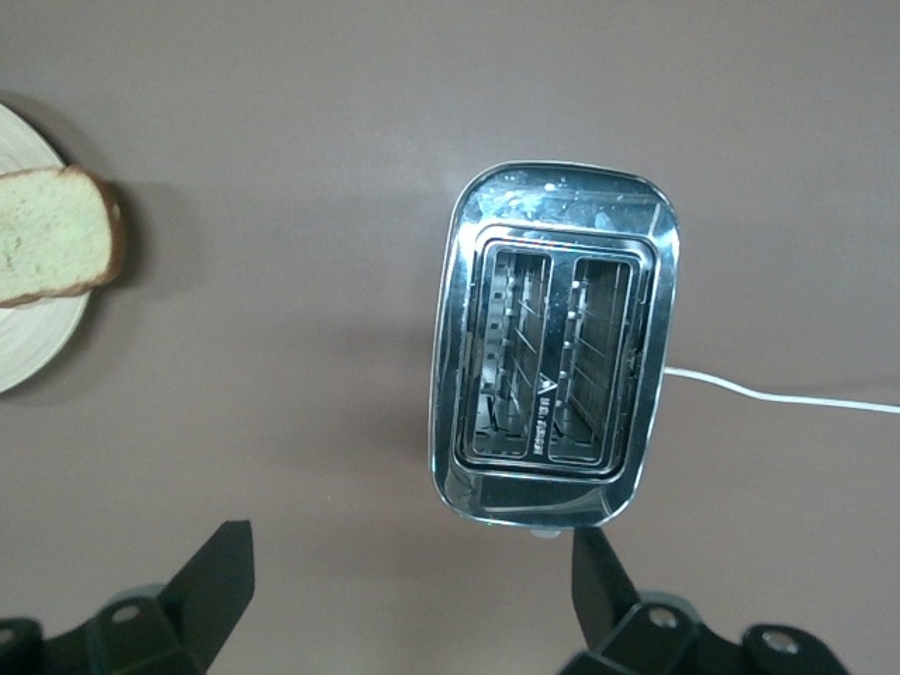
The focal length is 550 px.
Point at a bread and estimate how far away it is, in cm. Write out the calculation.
Position in the image: (61, 221)
Opposite edges: (61, 169), (61, 296)
Size in the image = 296 - 169 = 127 px
Physical size ≈ 11.1 cm
Distance from the camera = focal length × physical size / size in the image = 550 × 11.1 / 127 = 48.1 cm
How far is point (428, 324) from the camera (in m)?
0.54
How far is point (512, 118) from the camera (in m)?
0.51
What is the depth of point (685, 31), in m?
0.50
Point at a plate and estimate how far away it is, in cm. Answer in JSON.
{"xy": [35, 329], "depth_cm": 52.4}
